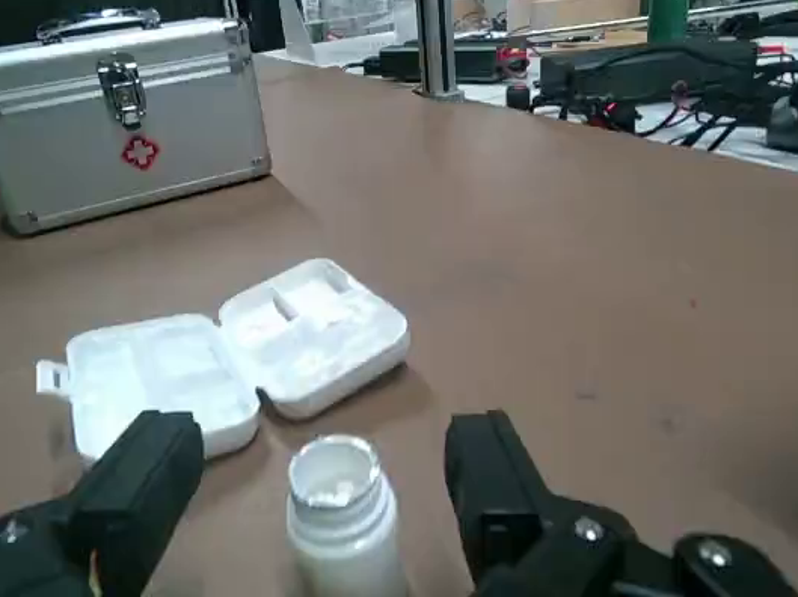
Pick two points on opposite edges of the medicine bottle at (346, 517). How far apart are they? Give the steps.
True span: about 3.2 cm
Edges: (287, 525), (397, 512)
Apparent span = sqrt((397 - 287)^2 + (525 - 512)^2) = 111 px
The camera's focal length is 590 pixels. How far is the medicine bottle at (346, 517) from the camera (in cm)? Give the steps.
Distance from the camera = focal length * true span / apparent span = 590 * 3.2 / 111 = 17.0 cm
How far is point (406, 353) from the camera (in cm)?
30.6
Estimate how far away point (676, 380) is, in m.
0.262
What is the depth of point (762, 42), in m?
1.034
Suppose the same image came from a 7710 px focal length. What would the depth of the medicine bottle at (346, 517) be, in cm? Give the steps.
Distance from the camera = focal length * true span / apparent span = 7710 * 3.2 / 111 = 222.3 cm
